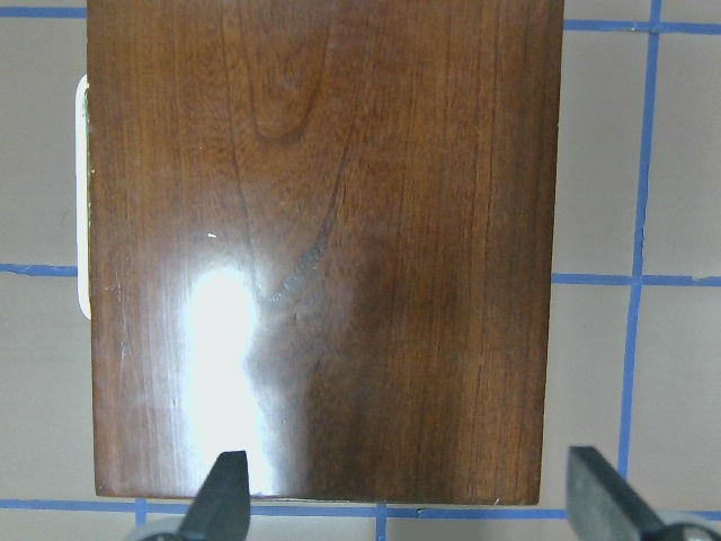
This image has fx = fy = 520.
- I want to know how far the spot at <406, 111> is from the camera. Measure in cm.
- approx. 28.1 centimetres
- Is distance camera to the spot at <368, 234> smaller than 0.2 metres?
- nope
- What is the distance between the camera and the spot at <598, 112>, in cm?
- approx. 49.5 centimetres
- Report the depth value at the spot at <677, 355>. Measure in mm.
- approx. 515 millimetres
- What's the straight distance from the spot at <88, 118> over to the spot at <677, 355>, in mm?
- approx. 540 millimetres
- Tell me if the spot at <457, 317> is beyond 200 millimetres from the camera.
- yep
